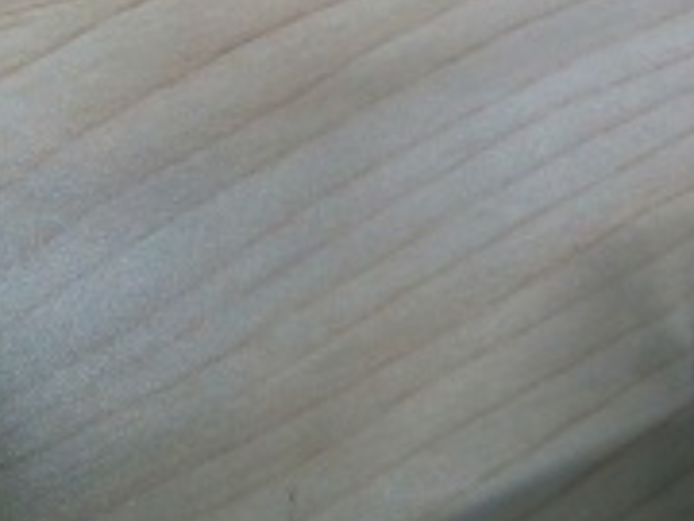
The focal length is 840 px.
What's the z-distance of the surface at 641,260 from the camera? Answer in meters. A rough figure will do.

The surface at 641,260 sits about 0.12 meters away.

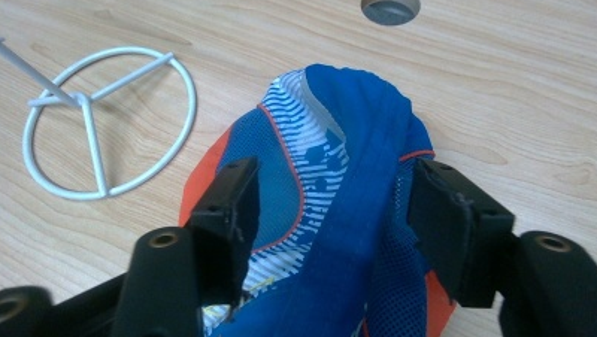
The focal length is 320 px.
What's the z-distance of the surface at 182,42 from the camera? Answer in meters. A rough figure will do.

The surface at 182,42 sits about 0.28 meters away.

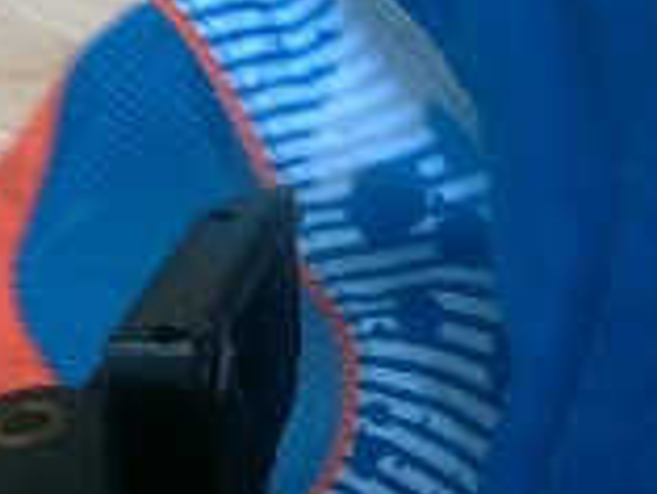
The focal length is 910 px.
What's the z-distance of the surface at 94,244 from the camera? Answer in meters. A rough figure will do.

The surface at 94,244 sits about 0.13 meters away.

